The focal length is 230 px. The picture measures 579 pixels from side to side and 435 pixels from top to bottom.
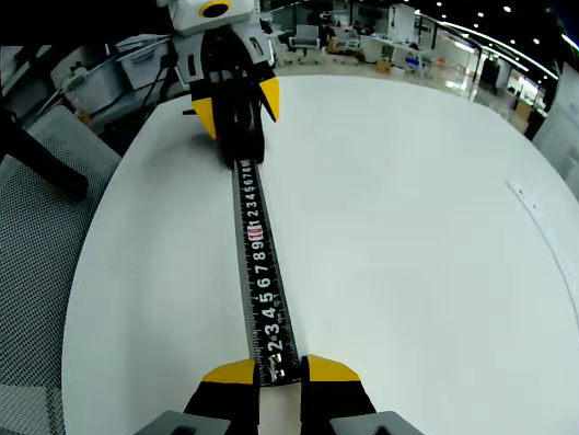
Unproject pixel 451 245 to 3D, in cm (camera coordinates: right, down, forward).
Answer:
(14.6, 2.1, 17.1)

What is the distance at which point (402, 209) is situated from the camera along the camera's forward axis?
0.644ft

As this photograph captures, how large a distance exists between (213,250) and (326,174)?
0.128 meters

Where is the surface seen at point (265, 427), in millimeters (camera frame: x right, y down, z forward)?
(-13, 118, 90)

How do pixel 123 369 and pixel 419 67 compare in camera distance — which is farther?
pixel 419 67

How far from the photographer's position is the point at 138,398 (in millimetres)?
93

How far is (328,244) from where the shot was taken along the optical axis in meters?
0.172

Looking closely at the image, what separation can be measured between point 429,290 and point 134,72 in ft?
4.694

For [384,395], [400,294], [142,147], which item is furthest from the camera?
[142,147]

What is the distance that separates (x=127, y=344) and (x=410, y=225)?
0.248 metres

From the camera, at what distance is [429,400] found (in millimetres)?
93

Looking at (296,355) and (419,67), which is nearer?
(296,355)

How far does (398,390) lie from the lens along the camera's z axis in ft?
0.333

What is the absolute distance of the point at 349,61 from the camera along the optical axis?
138.10 inches

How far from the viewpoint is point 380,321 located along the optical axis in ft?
0.436

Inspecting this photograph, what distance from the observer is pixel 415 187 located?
217mm

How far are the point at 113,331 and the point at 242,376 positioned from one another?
12.6cm

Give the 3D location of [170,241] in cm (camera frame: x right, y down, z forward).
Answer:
(-10.0, 1.8, 17.5)

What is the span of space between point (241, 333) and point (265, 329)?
0.072ft

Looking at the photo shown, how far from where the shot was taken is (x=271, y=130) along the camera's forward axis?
284mm

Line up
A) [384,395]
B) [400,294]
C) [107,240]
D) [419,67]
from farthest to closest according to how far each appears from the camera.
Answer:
[419,67] → [107,240] → [400,294] → [384,395]

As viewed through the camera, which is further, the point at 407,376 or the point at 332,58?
the point at 332,58

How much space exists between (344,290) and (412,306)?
52 mm
